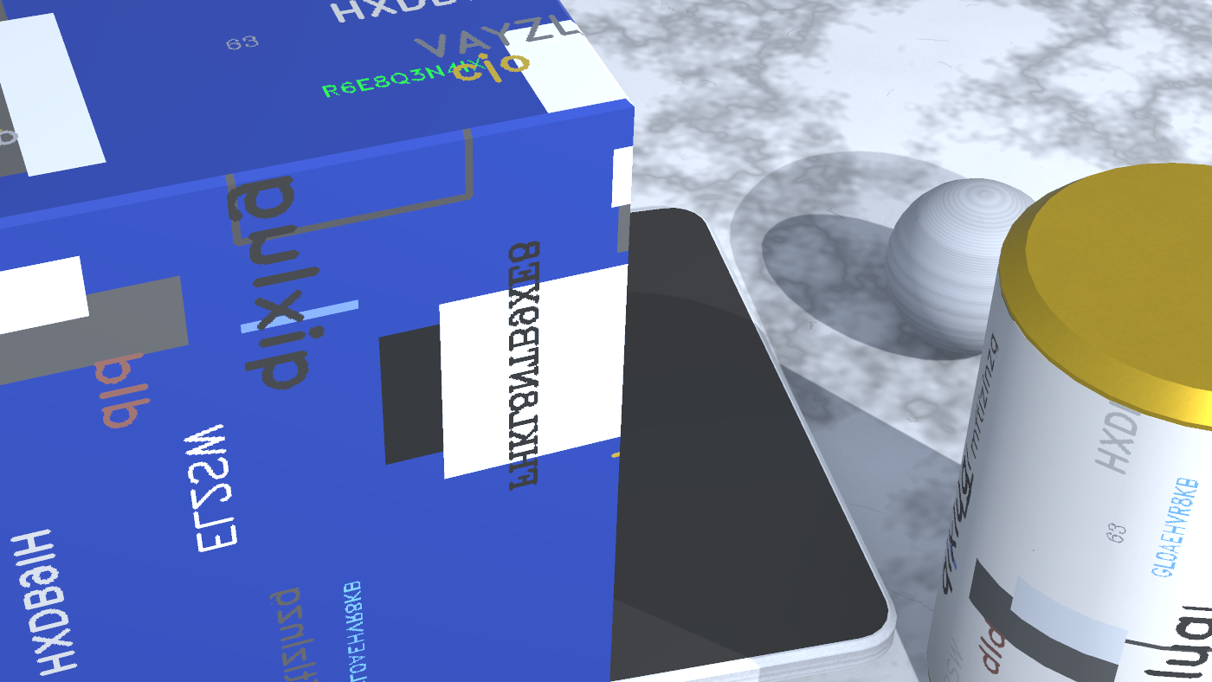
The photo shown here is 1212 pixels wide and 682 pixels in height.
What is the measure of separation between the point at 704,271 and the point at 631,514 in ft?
0.293

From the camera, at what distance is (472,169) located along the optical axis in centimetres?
23.0

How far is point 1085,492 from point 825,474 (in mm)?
116

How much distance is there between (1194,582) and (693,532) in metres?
0.125

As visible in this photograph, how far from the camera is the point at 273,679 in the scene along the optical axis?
26.9 centimetres

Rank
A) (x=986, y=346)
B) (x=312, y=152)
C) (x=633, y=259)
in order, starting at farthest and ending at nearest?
(x=633, y=259) → (x=986, y=346) → (x=312, y=152)

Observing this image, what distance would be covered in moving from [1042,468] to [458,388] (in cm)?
15.0

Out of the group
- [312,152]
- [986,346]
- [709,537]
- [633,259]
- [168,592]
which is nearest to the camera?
[312,152]

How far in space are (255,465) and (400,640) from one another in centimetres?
4.0

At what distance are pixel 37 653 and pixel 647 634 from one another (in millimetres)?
199

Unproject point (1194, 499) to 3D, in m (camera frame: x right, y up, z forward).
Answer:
(0.098, -0.027, 0.351)

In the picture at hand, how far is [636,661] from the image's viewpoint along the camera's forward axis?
0.428m

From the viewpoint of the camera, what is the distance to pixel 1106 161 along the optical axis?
1.919 feet

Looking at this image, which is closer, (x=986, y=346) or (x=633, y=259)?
(x=986, y=346)

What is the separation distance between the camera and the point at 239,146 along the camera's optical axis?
22.4 centimetres

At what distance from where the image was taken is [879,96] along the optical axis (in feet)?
1.992

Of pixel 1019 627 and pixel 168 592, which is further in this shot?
pixel 1019 627

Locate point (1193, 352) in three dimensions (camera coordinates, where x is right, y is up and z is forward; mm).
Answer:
(98, -2, 349)

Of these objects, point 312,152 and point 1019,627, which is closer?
point 312,152

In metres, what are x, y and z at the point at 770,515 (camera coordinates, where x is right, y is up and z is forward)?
(0.036, -0.038, 0.462)

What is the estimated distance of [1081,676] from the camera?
0.385 meters

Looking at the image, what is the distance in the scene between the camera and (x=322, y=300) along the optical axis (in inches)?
9.21

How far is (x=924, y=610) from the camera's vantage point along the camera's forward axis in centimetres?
45.2
